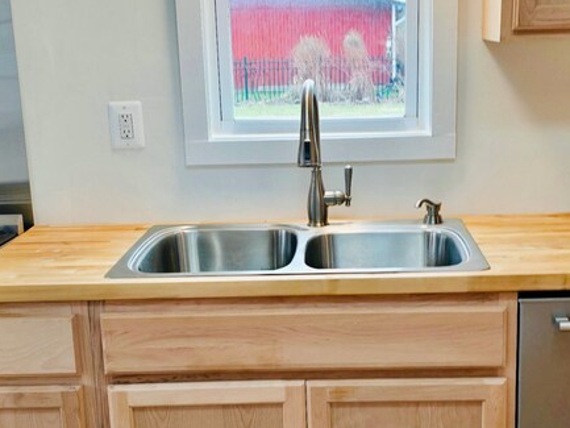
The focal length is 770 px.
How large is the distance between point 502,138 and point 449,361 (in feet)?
2.43

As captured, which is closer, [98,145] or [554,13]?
[554,13]

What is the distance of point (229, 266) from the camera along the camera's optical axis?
199cm

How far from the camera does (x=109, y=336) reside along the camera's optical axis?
156 cm

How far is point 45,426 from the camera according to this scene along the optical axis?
1596mm

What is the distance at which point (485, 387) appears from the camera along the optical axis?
152 centimetres

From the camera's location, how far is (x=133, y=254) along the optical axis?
5.72ft

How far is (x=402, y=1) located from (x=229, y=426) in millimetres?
1181

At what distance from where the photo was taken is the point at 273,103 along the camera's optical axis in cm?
210

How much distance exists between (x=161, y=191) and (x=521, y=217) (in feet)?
3.17

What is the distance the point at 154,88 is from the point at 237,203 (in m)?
0.37

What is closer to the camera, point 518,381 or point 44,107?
point 518,381

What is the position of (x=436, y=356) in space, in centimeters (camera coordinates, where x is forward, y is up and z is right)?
(152, -29, 31)

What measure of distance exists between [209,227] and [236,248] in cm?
9

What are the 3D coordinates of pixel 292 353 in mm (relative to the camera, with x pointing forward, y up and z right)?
(1538, -282, 16)

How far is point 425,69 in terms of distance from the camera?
202 centimetres

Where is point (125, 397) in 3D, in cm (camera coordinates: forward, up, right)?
(157, -38, -33)

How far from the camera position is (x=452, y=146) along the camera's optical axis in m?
2.01

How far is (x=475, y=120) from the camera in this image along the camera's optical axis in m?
2.01

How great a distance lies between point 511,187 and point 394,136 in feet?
1.14

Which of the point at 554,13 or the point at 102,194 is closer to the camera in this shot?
the point at 554,13
